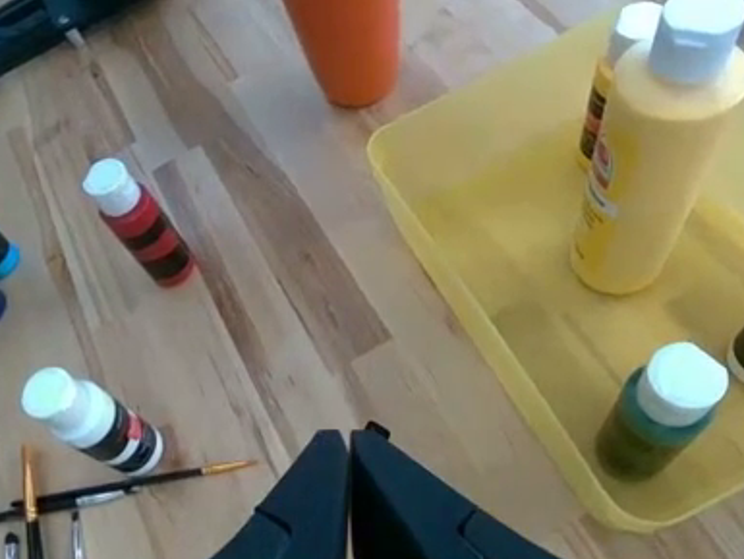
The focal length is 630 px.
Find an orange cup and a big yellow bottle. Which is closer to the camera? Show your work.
Orange cup: at (344, 26), depth ≈ 39.4 cm
Big yellow bottle: at (683, 74), depth ≈ 23.4 cm
Depths: 23.4 < 39.4
Answer: big yellow bottle
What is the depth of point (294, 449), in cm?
36.5
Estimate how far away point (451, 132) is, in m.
0.388
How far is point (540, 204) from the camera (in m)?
0.396
